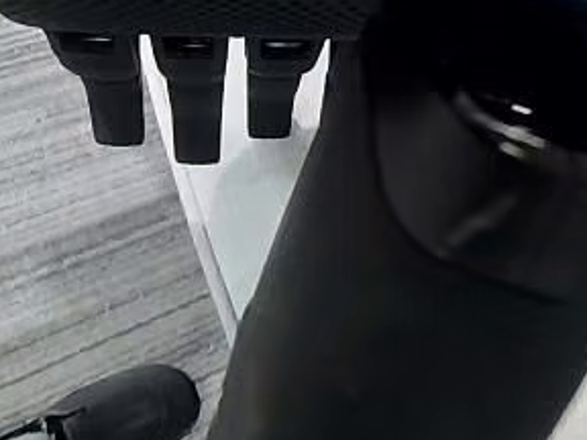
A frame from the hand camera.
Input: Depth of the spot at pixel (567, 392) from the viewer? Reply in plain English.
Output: Roughly 9.9 cm.
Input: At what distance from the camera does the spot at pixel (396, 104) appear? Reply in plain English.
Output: About 8.3 cm from the camera.
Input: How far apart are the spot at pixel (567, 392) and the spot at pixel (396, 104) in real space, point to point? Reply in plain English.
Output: roughly 5.2 cm
